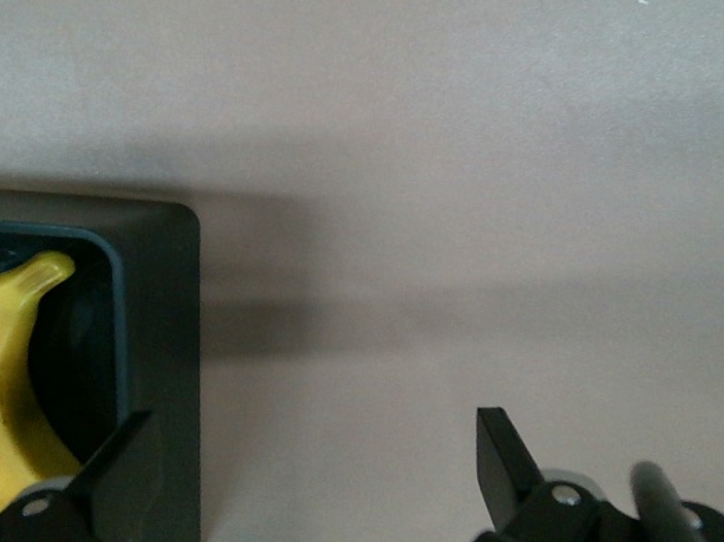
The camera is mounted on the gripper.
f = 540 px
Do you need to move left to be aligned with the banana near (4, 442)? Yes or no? yes
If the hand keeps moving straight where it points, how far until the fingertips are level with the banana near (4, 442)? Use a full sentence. Depth-wise, along the approach, the banana near (4, 442) lies in front of the fingers by 3.3 in.
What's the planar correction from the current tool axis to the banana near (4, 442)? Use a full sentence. Aligning the claw with the banana near (4, 442) in the end effector's frame takes 6.1 in left and 2.2 in down.
